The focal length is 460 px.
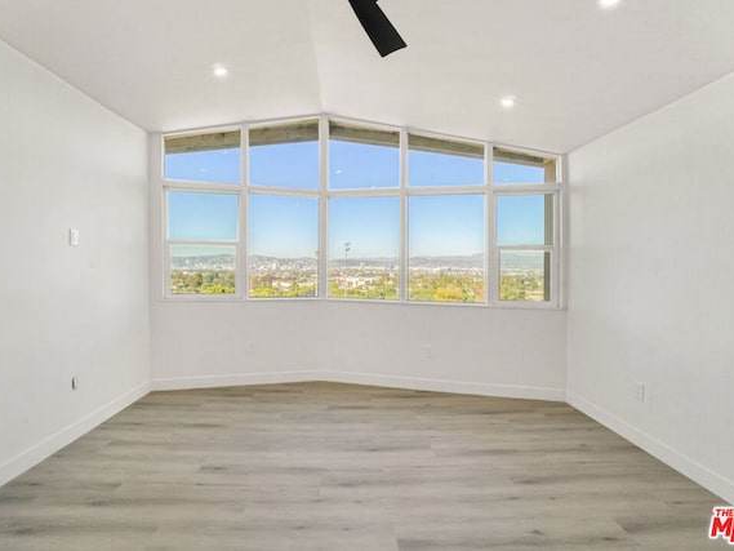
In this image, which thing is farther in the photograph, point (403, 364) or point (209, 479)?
point (403, 364)

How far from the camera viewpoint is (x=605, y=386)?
12.4ft

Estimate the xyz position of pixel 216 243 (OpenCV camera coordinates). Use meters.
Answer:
(-1.60, -0.34, 4.85)

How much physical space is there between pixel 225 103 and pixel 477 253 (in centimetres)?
283

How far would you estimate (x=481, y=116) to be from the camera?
3.98 meters

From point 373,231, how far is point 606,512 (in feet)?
11.1

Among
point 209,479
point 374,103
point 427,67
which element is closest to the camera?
point 209,479

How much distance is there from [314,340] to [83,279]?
2349 millimetres

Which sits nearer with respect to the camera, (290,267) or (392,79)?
(392,79)

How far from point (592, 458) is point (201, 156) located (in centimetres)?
445

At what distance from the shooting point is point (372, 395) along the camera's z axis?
179 inches

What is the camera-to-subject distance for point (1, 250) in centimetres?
264

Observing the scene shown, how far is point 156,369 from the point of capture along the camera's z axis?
15.1 ft

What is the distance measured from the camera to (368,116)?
4.72 metres

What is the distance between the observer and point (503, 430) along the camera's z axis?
361 centimetres

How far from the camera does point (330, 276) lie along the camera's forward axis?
16.9 ft

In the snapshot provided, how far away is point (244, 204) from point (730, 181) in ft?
13.3

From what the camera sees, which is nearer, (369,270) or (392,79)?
(392,79)

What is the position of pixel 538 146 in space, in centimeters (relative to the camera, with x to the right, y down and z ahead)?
(162, -122, 439)

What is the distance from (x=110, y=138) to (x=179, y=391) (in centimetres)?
245

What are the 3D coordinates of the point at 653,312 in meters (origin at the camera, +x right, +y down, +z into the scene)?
(1.97, 0.26, 3.22)

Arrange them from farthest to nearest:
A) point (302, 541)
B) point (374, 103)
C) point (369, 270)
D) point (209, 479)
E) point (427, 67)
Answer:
point (369, 270) → point (374, 103) → point (427, 67) → point (209, 479) → point (302, 541)

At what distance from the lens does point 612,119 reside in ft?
11.3
